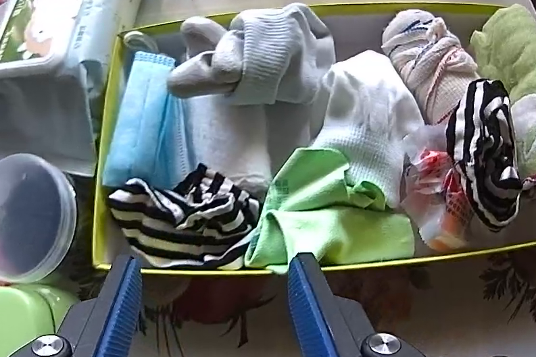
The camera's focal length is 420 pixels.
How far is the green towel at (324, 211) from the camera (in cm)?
21.0
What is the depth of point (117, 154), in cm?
22.6
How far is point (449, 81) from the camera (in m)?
0.198
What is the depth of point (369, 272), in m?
0.215
